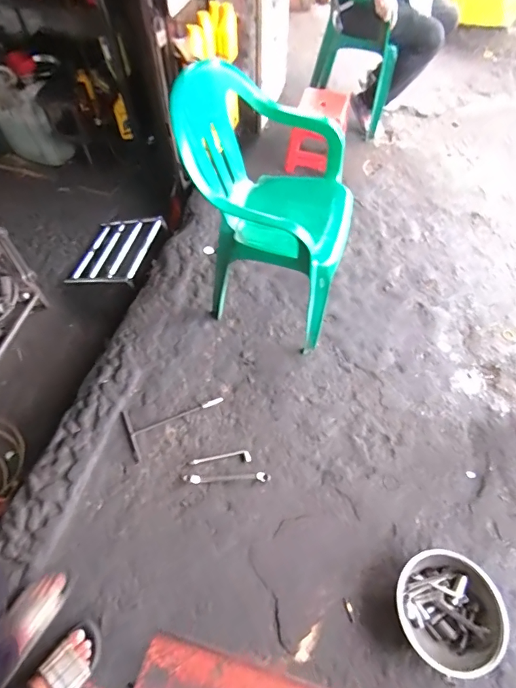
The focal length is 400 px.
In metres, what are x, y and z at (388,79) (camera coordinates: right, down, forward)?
(0.642, -1.299, 1.944)

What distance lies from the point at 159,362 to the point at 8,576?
2.448ft

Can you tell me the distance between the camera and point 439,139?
86.37 inches

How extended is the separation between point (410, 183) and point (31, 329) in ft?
6.246

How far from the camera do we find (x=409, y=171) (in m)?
2.057

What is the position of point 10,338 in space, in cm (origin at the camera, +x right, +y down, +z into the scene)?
(-95.1, -2.1, 152.2)

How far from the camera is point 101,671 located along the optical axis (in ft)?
3.212

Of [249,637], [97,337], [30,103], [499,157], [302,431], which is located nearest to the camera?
[249,637]

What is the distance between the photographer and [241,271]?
5.499 ft

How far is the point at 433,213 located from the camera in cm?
187.9

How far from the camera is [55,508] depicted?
1172 mm

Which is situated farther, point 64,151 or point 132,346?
point 64,151

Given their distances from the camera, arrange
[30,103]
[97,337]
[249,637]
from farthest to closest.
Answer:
[30,103] → [97,337] → [249,637]

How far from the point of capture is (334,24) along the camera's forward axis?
193.0 centimetres

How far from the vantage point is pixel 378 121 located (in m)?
2.184

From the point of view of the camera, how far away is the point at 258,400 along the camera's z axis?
1398mm

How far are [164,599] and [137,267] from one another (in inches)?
51.06

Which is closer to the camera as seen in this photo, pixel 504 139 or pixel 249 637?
pixel 249 637

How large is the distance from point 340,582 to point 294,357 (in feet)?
2.400

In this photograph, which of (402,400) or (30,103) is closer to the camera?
(402,400)

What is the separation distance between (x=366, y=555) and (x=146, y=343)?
1.009 m

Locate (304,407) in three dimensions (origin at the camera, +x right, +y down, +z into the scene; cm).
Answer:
(16.3, 22.3, 137.9)

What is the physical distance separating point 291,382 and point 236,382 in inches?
7.86
